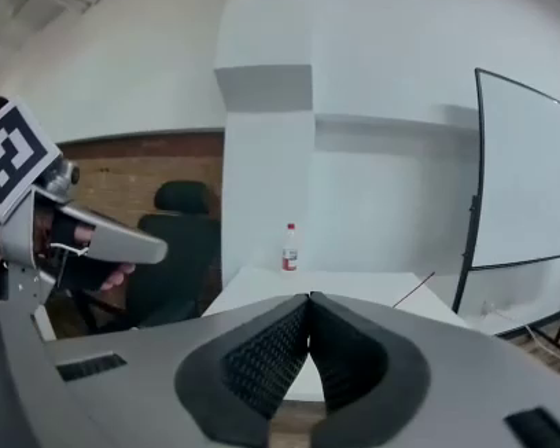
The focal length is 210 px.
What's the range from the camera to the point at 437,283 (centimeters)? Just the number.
98.3
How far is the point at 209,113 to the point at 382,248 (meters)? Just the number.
1.119
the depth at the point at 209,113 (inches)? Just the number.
35.9
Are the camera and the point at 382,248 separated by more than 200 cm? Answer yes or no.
no
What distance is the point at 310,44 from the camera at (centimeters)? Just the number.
58.7
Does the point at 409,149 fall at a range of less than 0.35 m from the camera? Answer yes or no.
no
